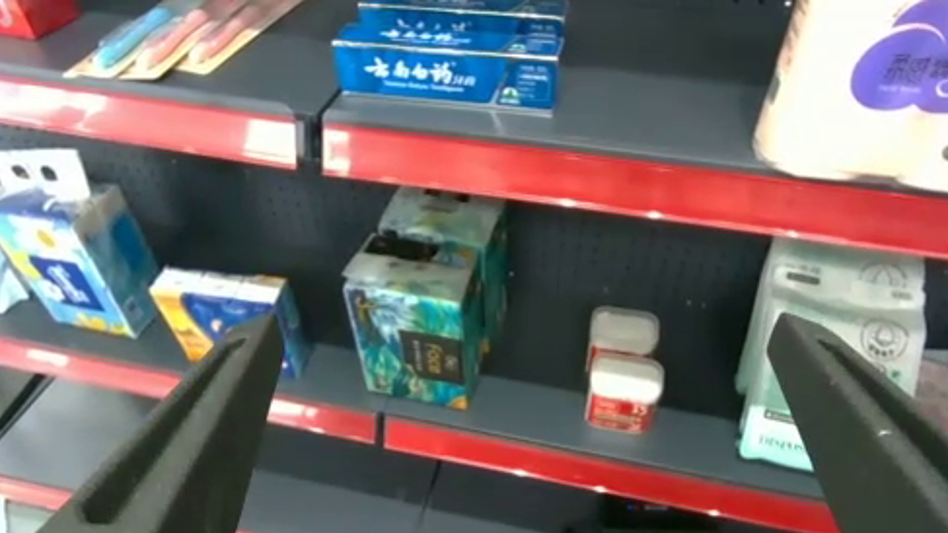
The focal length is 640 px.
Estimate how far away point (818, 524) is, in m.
0.733
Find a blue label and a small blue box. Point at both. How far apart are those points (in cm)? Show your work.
Blue label: at (935, 67), depth ≈ 39.5 cm
Small blue box: at (458, 67), depth ≈ 49.7 cm
Difference across the image ≈ 30.2 cm
Depth difference = 49.7 − 39.5 = 10.2 cm
Distance = √(difference across the image² + depth difference²) = √(30.2² + 10.2²) = 31.9 cm
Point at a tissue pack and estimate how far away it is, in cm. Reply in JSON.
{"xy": [411, 279], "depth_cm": 66.6}
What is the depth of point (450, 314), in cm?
66.8
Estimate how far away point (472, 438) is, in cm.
76.4
